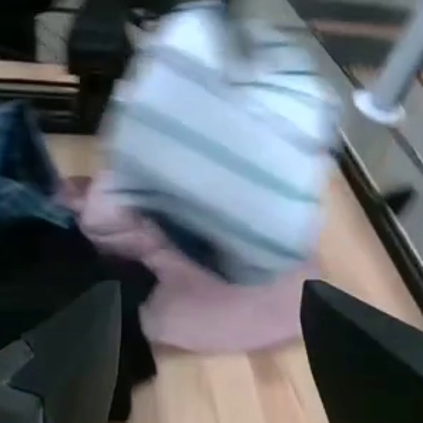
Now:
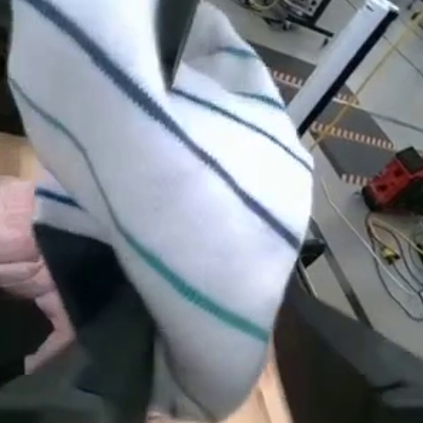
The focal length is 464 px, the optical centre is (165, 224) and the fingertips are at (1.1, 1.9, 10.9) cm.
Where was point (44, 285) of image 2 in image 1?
[147, 248]
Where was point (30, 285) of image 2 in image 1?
[136, 249]
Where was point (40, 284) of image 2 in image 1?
[143, 247]
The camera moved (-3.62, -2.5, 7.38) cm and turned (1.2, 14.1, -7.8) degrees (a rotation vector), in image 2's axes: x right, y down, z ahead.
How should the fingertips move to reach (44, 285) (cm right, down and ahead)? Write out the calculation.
Match in image 1: (147, 248)
Lens distortion: small
With the camera's turn undone = (147, 248) rotated by (-1.2, -14.1, 7.8) degrees = (25, 248)
Shift in y = 248 - 285 = -37 px
Pixels from centre = 248 - 224 = 24 px
Depth = (focal length * move down - pixels from centre * move ahead) / shift = (464 * (-2.5) - 24 * 7.38) / (-37) = (-1160 - 177.12) / (-37) = -1337.12 / (-37) = 36.1 cm
Right of the camera = (x - centre x) * depth / focal length = (44 - 165) * 36.1 / 464 = -9.4 cm
Down from the camera = (y - centre y) * depth / focal length = (285 - 224) * 36.1 / 464 = 4.7 cm
Offset = (right, down, depth) - fingertips = (-9.4, 4.7, 36.1) - (1.1, 1.9, 10.9) = (-10.5, 2.8, 25.2) cm
Would closing now pinch that exact spot? no
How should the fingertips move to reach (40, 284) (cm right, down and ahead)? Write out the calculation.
Match in image 1: (143, 247)
Lens distortion: small
With the camera's turn undone = (143, 247) rotated by (-1.2, -14.1, 7.8) degrees = (21, 247)
Shift in y = 247 - 284 = -37 px
Pixels from centre = 247 - 224 = 23 px
Depth = (focal length * move down - pixels from centre * move ahead) / shift = (464 * (-2.5) - 23 * 7.38) / (-37) = (-1160 - 169.74) / (-37) = -1329.74 / (-37) = 35.9 cm
Right of the camera = (x - centre x) * depth / focal length = (40 - 165) * 35.9 / 464 = -9.7 cm
Down from the camera = (y - centre y) * depth / focal length = (284 - 224) * 35.9 / 464 = 4.6 cm
Offset = (right, down, depth) - fingertips = (-9.7, 4.6, 35.9) - (1.1, 1.9, 10.9) = (-10.8, 2.7, 25.0) cm
Would closing now pinch that exact spot? no
